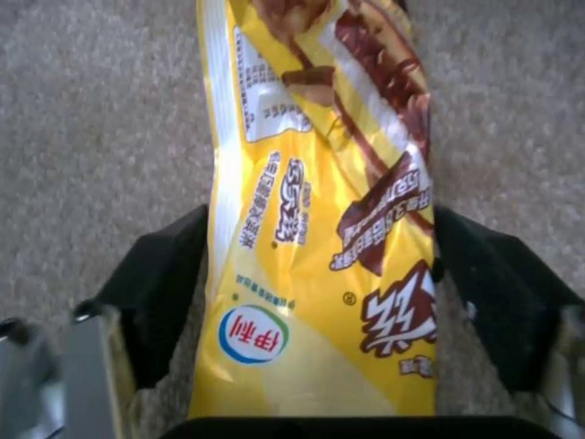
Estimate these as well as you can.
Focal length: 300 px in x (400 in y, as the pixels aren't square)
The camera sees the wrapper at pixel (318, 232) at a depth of 0.106 meters.
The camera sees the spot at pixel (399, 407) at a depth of 0.076 meters.
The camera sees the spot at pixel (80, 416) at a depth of 0.059 meters.
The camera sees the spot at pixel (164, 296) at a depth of 0.086 meters.
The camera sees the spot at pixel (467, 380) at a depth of 0.106 meters.
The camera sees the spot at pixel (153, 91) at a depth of 0.141 meters.
